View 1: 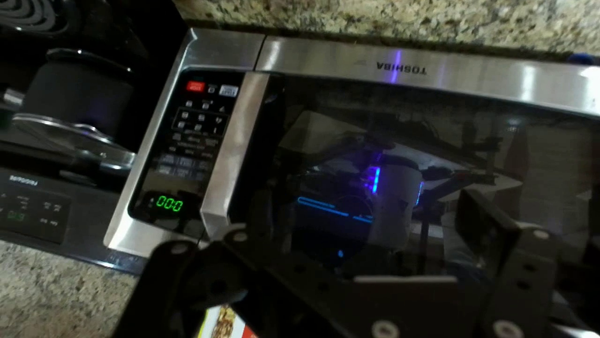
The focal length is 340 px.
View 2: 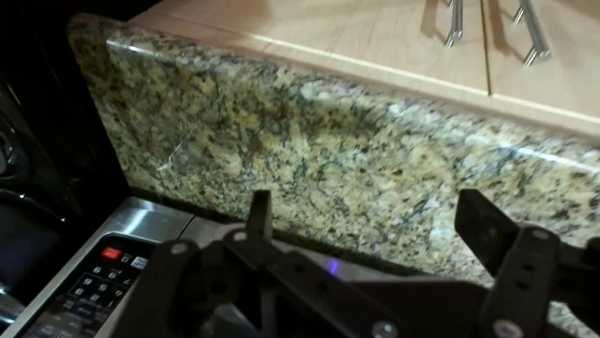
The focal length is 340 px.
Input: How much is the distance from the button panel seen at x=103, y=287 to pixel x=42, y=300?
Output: 63 millimeters
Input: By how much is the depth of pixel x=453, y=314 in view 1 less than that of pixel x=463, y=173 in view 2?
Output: 191 millimeters
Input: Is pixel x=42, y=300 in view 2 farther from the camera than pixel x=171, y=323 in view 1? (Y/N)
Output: Y
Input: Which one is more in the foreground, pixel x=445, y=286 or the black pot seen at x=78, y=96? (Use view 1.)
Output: Pixel x=445, y=286
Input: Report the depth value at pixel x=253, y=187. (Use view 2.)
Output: 375 millimeters
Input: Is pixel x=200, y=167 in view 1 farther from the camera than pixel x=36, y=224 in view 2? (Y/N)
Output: N
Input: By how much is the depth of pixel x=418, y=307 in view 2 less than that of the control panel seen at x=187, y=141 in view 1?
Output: 274 millimeters
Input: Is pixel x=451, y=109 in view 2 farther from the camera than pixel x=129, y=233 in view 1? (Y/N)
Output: N
